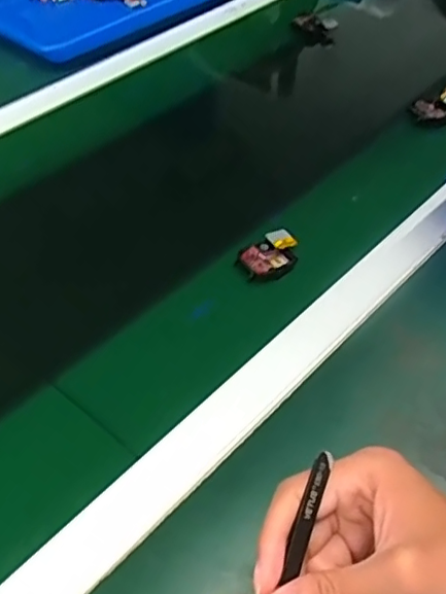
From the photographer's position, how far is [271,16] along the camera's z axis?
4.307ft

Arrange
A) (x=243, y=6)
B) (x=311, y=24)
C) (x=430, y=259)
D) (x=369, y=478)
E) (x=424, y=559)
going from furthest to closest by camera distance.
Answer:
(x=243, y=6), (x=311, y=24), (x=430, y=259), (x=369, y=478), (x=424, y=559)

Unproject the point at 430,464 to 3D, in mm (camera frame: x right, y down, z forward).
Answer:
(134, 109, 398)

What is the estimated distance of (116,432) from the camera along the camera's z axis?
1.393 ft

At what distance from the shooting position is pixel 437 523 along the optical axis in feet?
0.906

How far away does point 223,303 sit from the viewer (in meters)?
0.526

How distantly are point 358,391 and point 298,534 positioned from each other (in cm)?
16.8

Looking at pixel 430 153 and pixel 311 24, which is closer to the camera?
pixel 430 153

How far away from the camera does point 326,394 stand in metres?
0.431

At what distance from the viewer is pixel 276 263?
523 mm

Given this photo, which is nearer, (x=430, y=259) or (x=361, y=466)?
(x=361, y=466)

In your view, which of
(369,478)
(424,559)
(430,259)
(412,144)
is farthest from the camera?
(412,144)

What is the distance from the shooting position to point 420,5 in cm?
178.8

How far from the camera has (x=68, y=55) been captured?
2.580ft

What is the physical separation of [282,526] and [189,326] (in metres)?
0.250

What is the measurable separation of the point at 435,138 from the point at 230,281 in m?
0.328

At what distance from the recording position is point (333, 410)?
0.428 m

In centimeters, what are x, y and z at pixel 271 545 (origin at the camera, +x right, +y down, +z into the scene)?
(2.2, 11.2, 27.5)

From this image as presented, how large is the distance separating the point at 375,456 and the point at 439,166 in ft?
1.801

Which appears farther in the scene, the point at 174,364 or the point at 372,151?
the point at 372,151

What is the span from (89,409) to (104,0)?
2.277ft

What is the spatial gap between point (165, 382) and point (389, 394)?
0.539ft

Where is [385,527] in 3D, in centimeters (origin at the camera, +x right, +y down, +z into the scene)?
(7.4, 10.5, 27.8)
